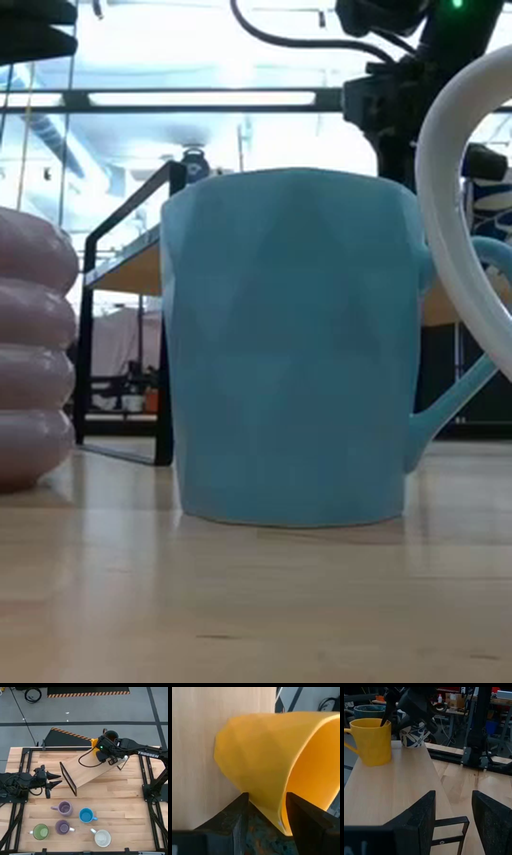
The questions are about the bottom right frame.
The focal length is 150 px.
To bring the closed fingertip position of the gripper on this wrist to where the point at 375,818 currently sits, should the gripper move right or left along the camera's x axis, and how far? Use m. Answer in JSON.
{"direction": "left", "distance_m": 0.101}

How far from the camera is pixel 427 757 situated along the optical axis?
1.432 feet

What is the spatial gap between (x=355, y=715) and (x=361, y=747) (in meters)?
0.12

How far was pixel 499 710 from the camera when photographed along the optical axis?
9.230ft

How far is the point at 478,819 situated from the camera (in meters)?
0.09

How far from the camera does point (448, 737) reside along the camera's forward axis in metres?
3.34

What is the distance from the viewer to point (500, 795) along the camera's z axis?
52.9cm

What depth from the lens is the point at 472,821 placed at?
16.78 inches

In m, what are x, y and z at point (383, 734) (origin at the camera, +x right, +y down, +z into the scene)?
(-0.101, -0.083, 0.358)

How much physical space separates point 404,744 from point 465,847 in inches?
13.50

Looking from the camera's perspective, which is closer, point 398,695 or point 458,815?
point 398,695

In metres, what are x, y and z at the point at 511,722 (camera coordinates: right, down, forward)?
(1.501, -0.880, 2.587)

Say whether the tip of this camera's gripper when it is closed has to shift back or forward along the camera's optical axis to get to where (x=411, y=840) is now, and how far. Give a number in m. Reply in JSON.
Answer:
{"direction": "back", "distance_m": 0.058}

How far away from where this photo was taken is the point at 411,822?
0.06m

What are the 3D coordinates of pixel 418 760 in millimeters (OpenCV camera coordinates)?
(-25, -29, 418)

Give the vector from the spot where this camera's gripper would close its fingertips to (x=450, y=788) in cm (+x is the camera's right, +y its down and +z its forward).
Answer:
(6.3, 4.6, 44.2)

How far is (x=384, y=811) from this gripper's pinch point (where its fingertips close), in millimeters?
178

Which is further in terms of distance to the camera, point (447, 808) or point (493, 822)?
point (447, 808)

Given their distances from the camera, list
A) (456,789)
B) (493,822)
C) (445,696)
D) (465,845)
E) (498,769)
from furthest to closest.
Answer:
(445,696) → (498,769) → (456,789) → (465,845) → (493,822)

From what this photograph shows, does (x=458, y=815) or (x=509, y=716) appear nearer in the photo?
(x=458, y=815)

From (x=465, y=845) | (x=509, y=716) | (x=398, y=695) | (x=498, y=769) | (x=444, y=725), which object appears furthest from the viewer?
(x=444, y=725)

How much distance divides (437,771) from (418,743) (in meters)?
0.20

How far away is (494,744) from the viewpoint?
290.1 centimetres

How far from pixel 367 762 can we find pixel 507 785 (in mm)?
521

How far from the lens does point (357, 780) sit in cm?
32.7

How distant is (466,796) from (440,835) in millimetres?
321

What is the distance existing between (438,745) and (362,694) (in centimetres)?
352.7
